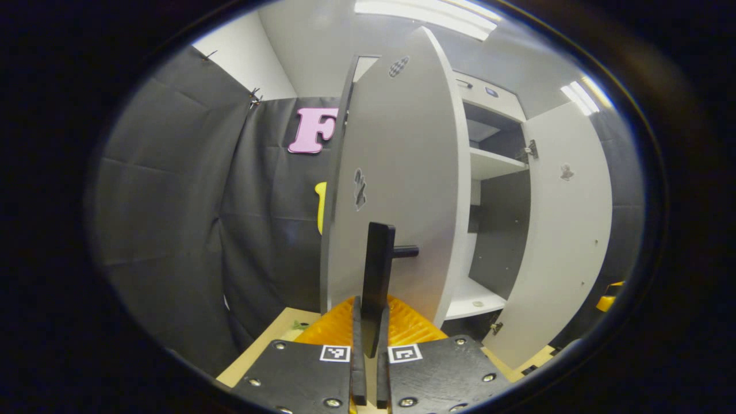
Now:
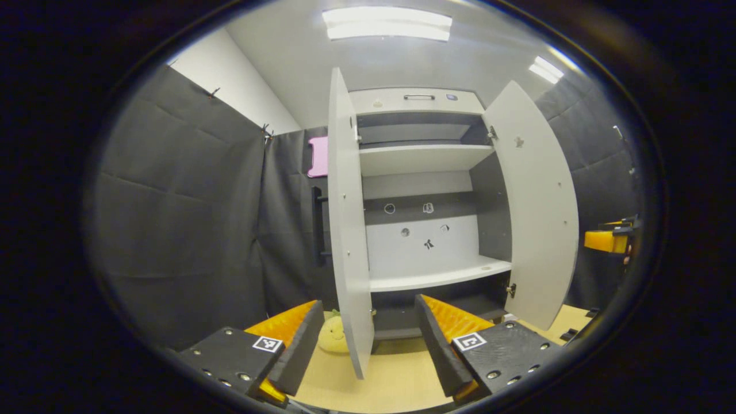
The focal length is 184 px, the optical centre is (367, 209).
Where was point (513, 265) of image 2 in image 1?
[506, 304]
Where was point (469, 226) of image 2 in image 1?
[467, 246]
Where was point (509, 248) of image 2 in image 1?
[509, 285]
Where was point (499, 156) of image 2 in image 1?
[533, 179]
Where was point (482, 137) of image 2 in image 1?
[512, 148]
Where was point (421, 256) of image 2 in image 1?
hidden
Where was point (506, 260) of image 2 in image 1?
[500, 295]
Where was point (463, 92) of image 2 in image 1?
[504, 91]
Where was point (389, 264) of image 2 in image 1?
hidden
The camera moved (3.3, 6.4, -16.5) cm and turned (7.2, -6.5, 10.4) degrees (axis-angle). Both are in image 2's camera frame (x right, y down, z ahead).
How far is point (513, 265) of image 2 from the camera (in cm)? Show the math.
Same point in image 1: (506, 304)
Lens distortion: too large to triangulate
Depth by eye ≈ 44.7 cm
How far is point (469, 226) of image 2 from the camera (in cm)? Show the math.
Same point in image 1: (467, 246)
Lens distortion: too large to triangulate
Depth by eye ≈ 72.6 cm
